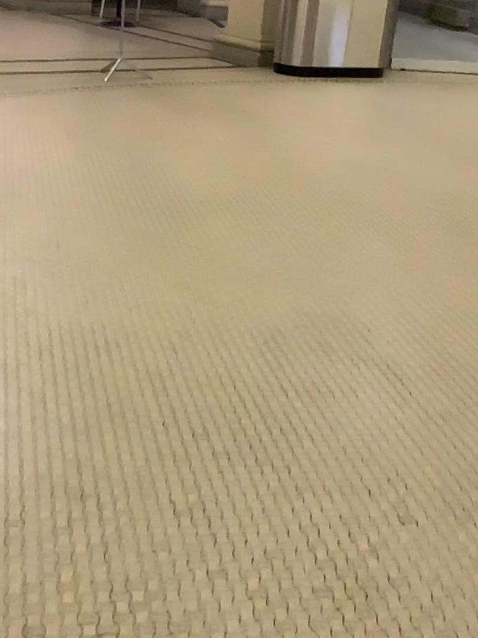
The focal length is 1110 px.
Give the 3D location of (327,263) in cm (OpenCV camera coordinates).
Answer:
(39, -24, 492)

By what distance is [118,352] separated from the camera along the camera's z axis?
3.80 m

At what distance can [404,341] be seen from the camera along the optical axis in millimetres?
4159

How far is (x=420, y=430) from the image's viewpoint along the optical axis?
3.46 m

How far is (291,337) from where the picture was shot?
410 cm

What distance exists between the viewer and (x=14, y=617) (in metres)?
2.35

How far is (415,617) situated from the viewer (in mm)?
2518

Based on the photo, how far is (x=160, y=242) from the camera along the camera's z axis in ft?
16.3

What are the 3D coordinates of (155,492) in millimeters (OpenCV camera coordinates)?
(-223, 463, 2934)

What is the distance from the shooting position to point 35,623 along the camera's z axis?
2.34 m

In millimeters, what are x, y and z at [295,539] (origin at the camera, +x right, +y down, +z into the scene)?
(143, 555, 2784)

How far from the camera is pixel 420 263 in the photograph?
5.05 metres
